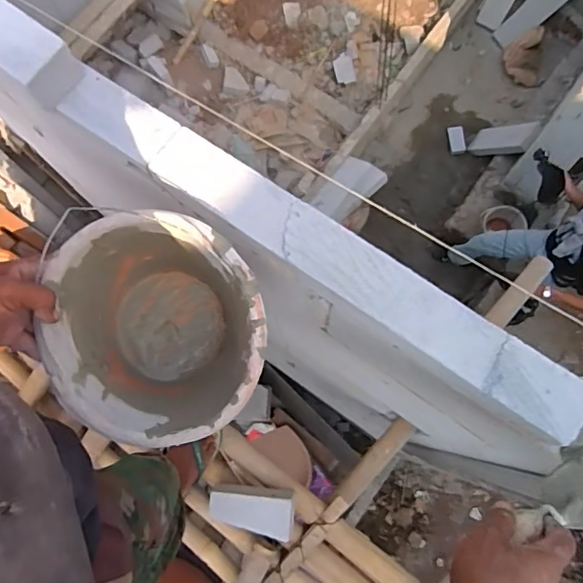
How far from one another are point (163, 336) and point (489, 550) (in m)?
0.488

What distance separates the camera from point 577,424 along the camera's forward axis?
559mm

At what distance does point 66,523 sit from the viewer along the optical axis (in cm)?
35.8

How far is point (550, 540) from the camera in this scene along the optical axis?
0.463 meters

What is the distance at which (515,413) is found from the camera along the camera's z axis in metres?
0.579

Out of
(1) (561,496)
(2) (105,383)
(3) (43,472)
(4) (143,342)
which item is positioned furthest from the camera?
(4) (143,342)

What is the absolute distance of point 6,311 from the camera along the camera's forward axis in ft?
1.637

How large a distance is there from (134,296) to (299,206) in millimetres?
277

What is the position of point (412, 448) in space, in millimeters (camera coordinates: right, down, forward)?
(382, 493, 1609)

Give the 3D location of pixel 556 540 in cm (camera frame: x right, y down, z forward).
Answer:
(24.1, 22.6, 46.2)

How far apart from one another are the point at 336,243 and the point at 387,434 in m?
0.931

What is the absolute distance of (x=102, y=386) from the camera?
61.2cm

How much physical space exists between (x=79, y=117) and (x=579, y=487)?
0.744 meters

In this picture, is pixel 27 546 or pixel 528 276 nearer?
pixel 27 546

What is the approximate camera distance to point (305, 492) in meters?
1.289

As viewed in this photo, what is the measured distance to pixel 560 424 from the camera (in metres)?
0.561

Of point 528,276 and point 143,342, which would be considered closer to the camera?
point 143,342

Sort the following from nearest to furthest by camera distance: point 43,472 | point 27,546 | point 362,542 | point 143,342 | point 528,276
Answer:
1. point 27,546
2. point 43,472
3. point 143,342
4. point 362,542
5. point 528,276

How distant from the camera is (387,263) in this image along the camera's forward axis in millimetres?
621

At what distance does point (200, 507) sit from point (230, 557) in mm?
145

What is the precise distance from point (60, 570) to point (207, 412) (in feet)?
0.922

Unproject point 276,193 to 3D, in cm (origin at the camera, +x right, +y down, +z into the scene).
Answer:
(-1.9, -12.3, 64.5)

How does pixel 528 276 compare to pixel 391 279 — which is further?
pixel 528 276
